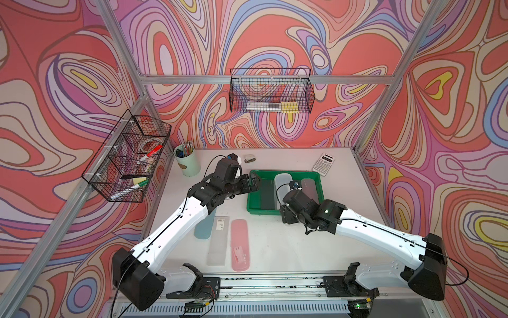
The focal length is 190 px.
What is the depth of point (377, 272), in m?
0.569
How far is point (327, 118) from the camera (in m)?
1.118
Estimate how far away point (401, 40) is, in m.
0.806
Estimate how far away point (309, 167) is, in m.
1.143
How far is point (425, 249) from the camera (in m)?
0.417
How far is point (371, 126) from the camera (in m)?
1.118
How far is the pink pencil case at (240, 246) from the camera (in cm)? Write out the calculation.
Physical size ≈ 22.3 cm
Edges: (240, 219), (240, 272)
Apparent size = 272 − 219 = 53 px
Distance from the camera = focal length × physical size ÷ apparent size = 190 × 22.3 ÷ 53 = 79.9 cm
